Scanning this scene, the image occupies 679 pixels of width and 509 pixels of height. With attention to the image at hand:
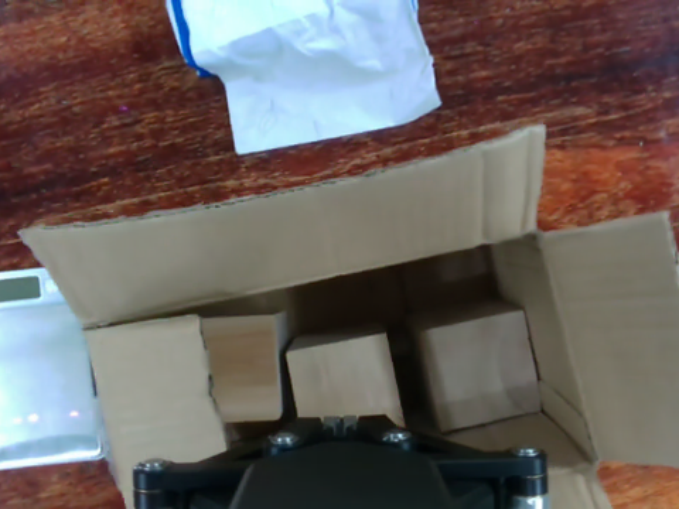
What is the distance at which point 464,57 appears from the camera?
0.420m

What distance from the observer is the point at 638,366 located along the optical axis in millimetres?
257

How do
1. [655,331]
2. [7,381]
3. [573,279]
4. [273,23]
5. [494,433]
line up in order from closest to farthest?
[655,331] < [573,279] < [494,433] < [273,23] < [7,381]

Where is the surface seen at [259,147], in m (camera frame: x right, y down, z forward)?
(-0.052, -0.070, 0.420)

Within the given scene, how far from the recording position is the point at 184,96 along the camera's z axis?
0.422m

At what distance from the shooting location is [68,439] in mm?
410

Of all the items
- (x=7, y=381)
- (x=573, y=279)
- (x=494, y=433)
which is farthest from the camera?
(x=7, y=381)

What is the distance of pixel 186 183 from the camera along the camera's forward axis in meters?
0.422

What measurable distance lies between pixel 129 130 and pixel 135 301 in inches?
7.41

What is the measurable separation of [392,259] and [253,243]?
0.060 meters

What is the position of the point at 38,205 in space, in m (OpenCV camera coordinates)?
(-0.197, -0.032, 0.424)

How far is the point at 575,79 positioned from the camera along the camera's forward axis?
16.51 inches

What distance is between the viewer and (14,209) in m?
0.424

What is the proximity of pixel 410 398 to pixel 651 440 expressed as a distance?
0.523 ft

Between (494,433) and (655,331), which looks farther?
(494,433)

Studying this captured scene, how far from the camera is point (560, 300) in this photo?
278 millimetres

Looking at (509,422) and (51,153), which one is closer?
(509,422)

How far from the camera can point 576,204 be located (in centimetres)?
42.0

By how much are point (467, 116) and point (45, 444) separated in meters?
0.345

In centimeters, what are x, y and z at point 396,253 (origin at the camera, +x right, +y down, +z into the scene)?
(2.4, 0.0, 27.0)

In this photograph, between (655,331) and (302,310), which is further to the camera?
(302,310)

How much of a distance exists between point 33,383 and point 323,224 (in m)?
0.264

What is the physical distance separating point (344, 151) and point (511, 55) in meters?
0.125
